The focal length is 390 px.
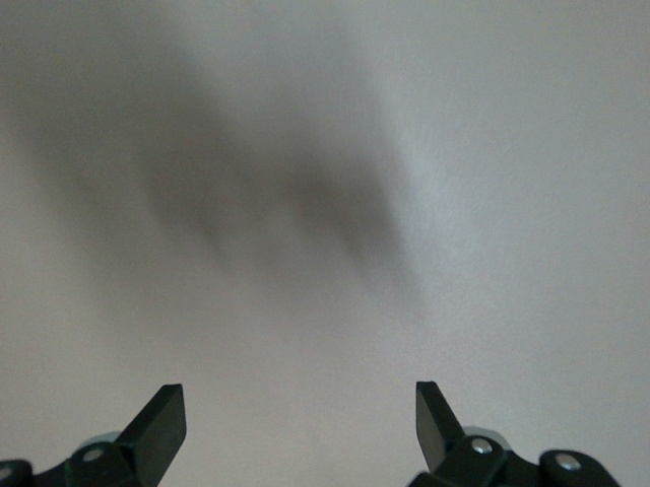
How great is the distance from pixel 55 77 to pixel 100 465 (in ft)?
0.870

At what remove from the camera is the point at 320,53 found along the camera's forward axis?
0.245 meters

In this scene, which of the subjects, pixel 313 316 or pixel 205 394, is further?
pixel 205 394

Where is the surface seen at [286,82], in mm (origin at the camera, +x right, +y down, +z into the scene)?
(-26, -104, 250)

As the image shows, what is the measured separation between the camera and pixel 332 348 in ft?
0.930

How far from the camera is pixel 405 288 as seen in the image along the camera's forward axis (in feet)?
0.886

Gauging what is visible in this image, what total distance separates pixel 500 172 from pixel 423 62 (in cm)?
8.5

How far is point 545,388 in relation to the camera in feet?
0.905

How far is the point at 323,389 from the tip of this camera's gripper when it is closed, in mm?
135

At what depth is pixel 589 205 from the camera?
0.819 feet

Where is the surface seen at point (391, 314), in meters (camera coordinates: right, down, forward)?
(0.045, 0.048, 0.275)

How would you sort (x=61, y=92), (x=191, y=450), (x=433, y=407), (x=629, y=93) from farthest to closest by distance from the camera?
(x=191, y=450) → (x=61, y=92) → (x=629, y=93) → (x=433, y=407)

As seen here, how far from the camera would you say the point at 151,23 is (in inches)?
9.81

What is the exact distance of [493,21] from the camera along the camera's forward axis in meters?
0.233

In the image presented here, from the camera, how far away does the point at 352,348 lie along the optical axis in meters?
0.282

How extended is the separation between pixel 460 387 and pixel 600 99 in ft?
0.683

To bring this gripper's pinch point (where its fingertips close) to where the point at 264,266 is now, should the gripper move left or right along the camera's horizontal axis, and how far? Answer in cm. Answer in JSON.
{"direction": "left", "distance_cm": 3.3}

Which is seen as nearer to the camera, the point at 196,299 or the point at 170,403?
the point at 170,403

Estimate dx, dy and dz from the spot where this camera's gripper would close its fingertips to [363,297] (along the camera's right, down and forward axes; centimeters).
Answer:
(3.6, -2.3, 11.0)

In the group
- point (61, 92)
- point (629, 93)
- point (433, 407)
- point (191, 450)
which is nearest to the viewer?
point (433, 407)

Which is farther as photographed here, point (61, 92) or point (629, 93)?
point (61, 92)

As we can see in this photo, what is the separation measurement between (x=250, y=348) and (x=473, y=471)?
0.216m

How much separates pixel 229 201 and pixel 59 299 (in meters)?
0.155

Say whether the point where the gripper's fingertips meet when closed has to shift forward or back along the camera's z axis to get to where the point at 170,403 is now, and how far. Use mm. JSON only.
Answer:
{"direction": "back", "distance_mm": 29}

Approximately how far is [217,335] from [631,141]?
30.2 centimetres

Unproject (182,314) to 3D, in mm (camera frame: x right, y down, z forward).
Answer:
(-107, 51, 288)

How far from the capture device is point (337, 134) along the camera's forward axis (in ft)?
0.833
